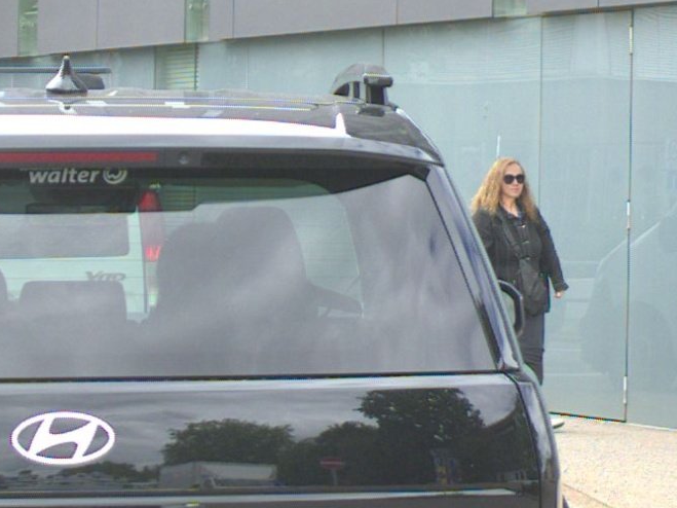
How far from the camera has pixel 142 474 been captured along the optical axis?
5.53 metres

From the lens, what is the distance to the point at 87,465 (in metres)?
5.62

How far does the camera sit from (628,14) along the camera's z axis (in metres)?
23.9

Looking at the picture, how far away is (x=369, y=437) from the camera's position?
18.8 feet

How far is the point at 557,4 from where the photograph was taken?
80.8ft

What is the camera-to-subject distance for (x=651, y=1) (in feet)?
76.8
